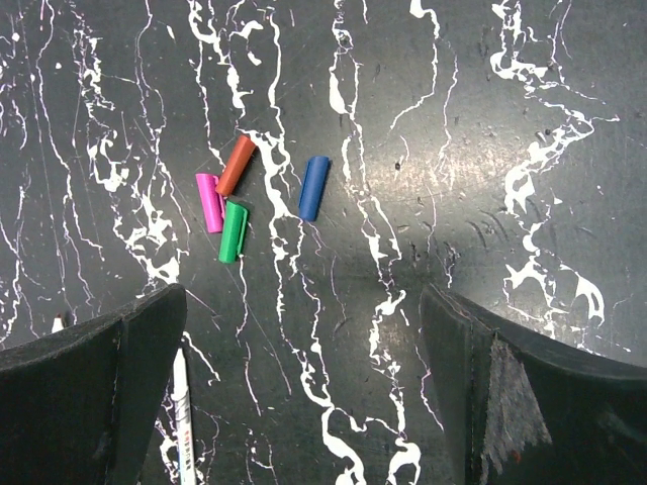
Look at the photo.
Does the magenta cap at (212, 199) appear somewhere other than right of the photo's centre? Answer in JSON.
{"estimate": "yes"}

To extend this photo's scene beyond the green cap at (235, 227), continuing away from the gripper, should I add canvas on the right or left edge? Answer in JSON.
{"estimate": "left"}

